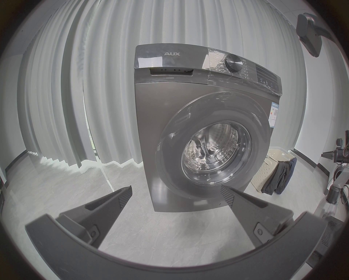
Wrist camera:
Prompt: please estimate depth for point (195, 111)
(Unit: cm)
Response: roughly 25.3cm

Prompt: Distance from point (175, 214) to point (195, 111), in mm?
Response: roughly 634mm

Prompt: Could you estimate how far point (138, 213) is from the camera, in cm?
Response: roughly 51.3cm

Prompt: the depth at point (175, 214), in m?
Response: roughly 0.527m

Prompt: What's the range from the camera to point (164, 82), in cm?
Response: roughly 24.0cm

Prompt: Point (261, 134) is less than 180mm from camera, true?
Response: no

